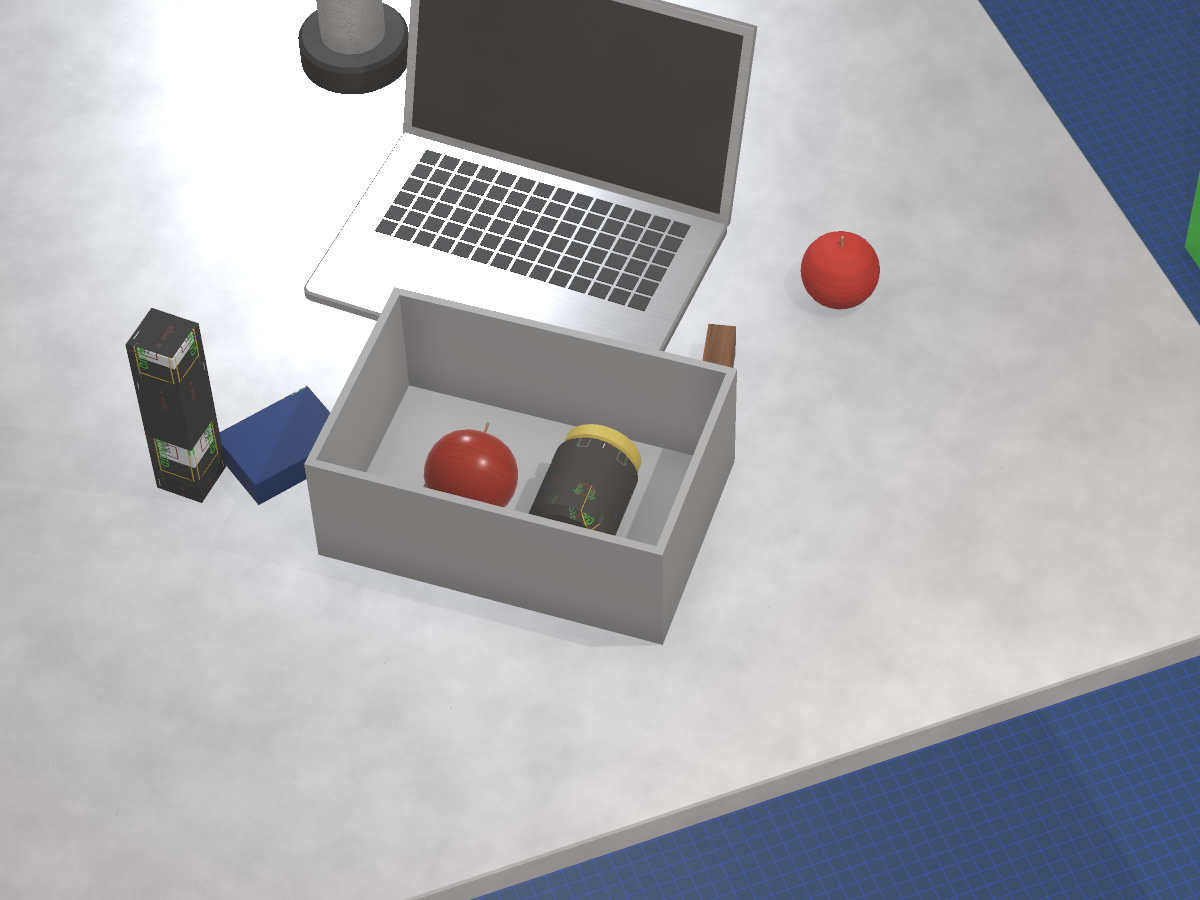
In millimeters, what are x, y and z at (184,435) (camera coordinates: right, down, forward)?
(-340, -12, 2374)

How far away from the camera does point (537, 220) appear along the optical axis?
262.6cm

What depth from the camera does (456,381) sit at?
98.05 inches

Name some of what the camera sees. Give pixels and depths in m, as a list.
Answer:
- laptop (554,165): 2.655 m

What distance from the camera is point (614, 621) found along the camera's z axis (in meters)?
2.339

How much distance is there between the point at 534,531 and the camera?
228.0 centimetres

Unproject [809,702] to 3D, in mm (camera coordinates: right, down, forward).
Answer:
(166, 201, 2304)

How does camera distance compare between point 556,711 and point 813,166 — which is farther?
point 813,166

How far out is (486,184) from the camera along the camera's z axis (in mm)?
2654

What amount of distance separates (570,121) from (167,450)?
0.497 metres

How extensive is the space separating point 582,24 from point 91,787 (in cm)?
80.3

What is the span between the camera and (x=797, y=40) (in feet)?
9.139

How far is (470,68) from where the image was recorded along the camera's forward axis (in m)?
2.635

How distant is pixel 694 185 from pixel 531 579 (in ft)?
1.514

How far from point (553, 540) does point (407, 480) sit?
216 millimetres

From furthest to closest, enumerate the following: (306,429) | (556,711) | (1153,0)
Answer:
(1153,0)
(306,429)
(556,711)

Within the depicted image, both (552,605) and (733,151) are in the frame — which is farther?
(733,151)

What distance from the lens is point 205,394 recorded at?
7.806 feet
